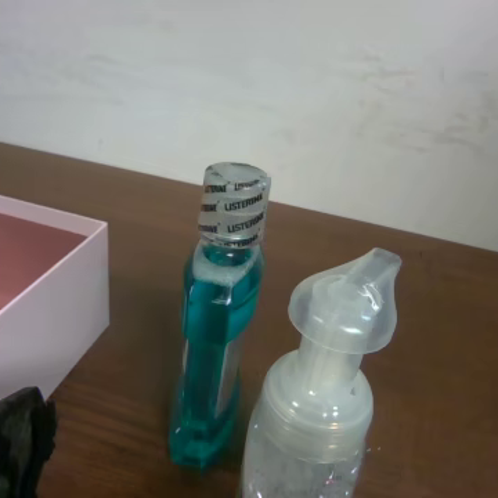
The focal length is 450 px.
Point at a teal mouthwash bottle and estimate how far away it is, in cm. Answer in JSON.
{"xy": [226, 264], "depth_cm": 20.9}
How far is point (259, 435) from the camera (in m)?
0.163
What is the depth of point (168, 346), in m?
0.351
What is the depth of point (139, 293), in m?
0.401
